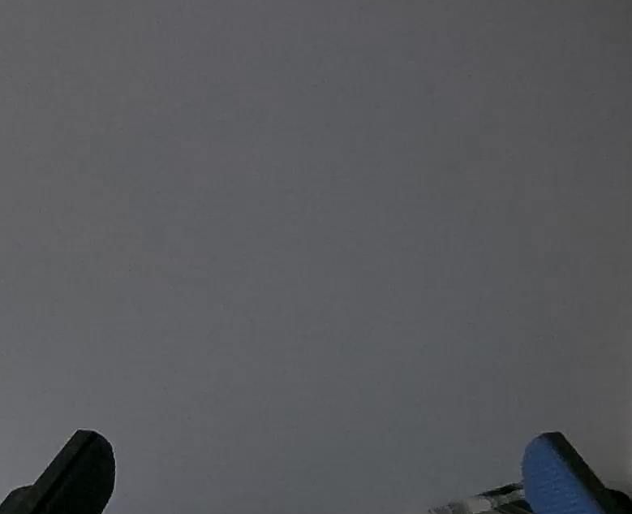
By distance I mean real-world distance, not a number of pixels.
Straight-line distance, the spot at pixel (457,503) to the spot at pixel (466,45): 521 mm.
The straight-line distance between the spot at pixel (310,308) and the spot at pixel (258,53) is 258 mm.
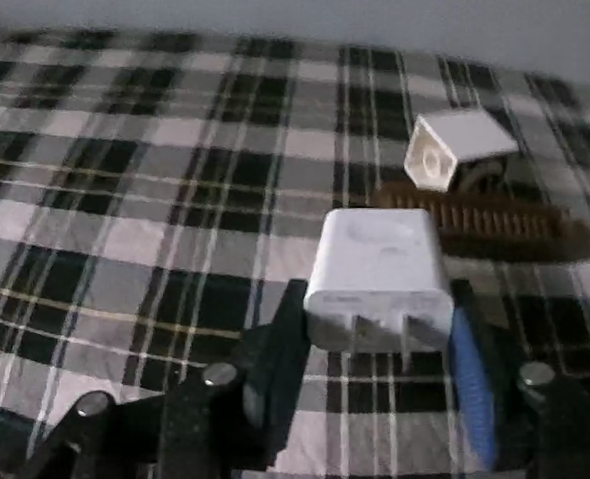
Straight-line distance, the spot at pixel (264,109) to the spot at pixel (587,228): 183 mm.
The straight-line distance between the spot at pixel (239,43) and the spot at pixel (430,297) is 236 mm.
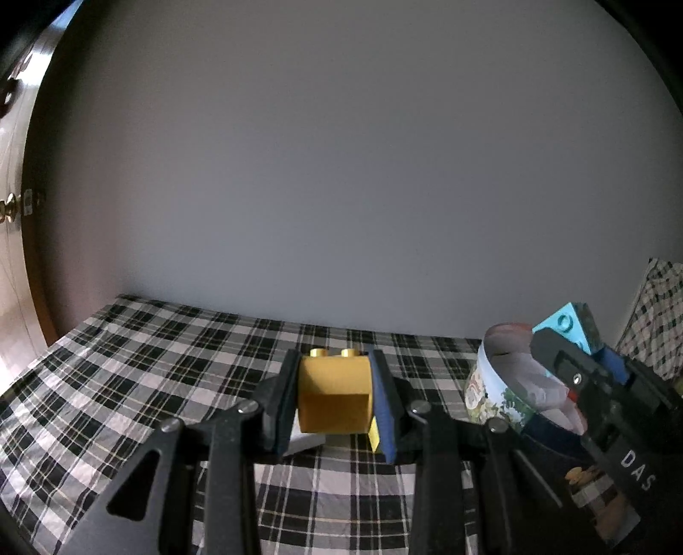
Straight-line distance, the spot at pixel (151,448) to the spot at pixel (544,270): 543 mm.
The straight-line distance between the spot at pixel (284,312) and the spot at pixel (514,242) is 390 mm.
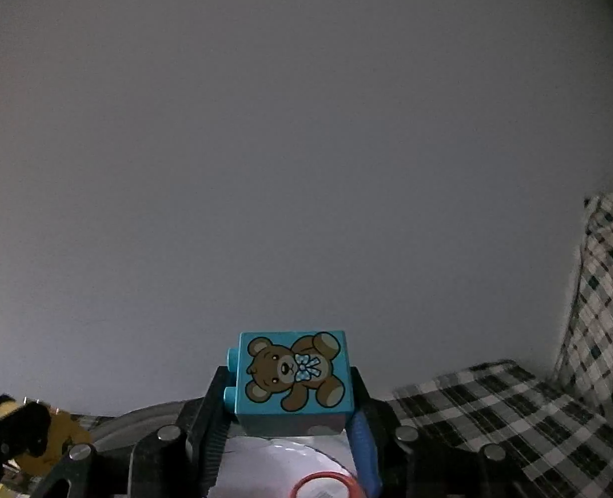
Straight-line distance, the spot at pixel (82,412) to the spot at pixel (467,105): 705 mm.
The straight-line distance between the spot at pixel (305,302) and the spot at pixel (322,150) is 175 mm.
